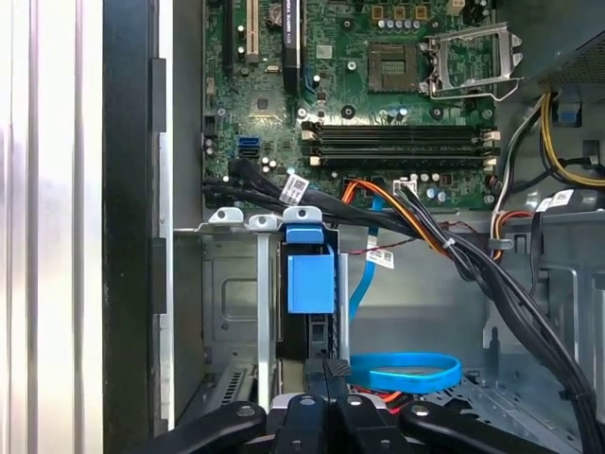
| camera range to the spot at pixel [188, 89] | 257 mm |
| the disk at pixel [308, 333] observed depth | 173 mm |
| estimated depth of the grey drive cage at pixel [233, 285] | 322 mm |
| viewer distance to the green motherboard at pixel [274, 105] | 310 mm |
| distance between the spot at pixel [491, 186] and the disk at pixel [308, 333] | 220 mm |
